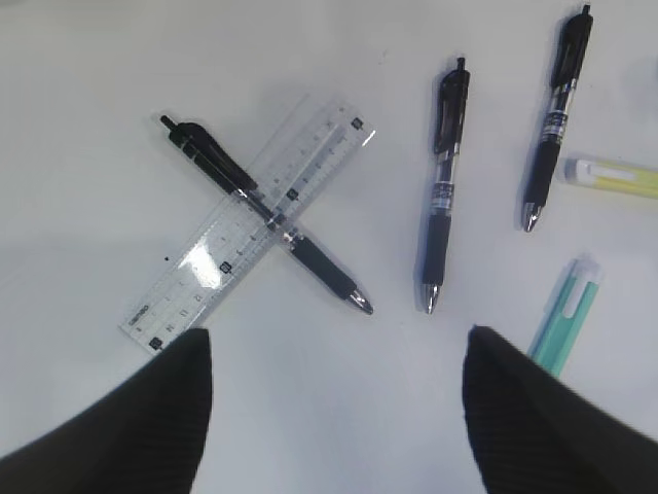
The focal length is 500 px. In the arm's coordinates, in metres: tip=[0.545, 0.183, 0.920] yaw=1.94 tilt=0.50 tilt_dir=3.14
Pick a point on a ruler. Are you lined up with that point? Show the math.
Ruler: pixel (321, 133)
Where the gripper would land: (279, 317)
Offset right in the image: about 0.020 m
Offset up in the image: about 0.098 m
Image right, in the arm's axes = (cos(yaw), sin(yaw)) = (cos(1.94), sin(1.94)) = (-0.361, 0.933)
Image up, in the arm's axes = (-sin(yaw), cos(yaw)) = (-0.933, -0.361)
Move = offset right * image right + offset up * image up = 0.020 * (-0.361, 0.933) + 0.098 * (-0.933, -0.361) = (-0.099, -0.017) m
New position = tip + move = (0.545, 0.183) + (-0.099, -0.017) = (0.446, 0.166) m
Length of the move = sqrt((-0.099)^2 + (-0.017)^2) = 0.100 m
Lined up (within 0.02 m)? 0.100 >= 0.02, so no
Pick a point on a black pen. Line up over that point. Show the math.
Black pen: pixel (577, 30)
Where the gripper would land: (279, 317)
Offset right in the image: about 0.176 m
Offset up in the image: about 0.171 m
Image right, in the arm's axes = (cos(yaw), sin(yaw)) = (cos(1.94), sin(1.94)) = (-0.361, 0.933)
Image up, in the arm's axes = (-sin(yaw), cos(yaw)) = (-0.933, -0.361)
Move = offset right * image right + offset up * image up = 0.176 * (-0.361, 0.933) + 0.171 * (-0.933, -0.361) = (-0.223, 0.102) m
New position = tip + move = (0.545, 0.183) + (-0.223, 0.102) = (0.322, 0.285) m
Length of the move = sqrt((-0.223)^2 + 0.102^2) = 0.245 m
Lined up before moving (within 0.02 m)? 0.245 >= 0.02, so no
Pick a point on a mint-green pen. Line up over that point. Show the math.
Mint-green pen: pixel (551, 349)
Where the gripper would land: (279, 317)
Offset right in the image: about 0.151 m
Offset up in the image: about -0.018 m
Image right, in the arm's axes = (cos(yaw), sin(yaw)) = (cos(1.94), sin(1.94)) = (-0.361, 0.933)
Image up, in the arm's axes = (-sin(yaw), cos(yaw)) = (-0.933, -0.361)
Move = offset right * image right + offset up * image up = 0.151 * (-0.361, 0.933) + (-0.018) * (-0.933, -0.361) = (-0.038, 0.147) m
New position = tip + move = (0.545, 0.183) + (-0.038, 0.147) = (0.507, 0.330) m
Length of the move = sqrt((-0.038)^2 + 0.147^2) = 0.152 m
Lined up before moving (within 0.02 m)? 0.152 >= 0.02, so no
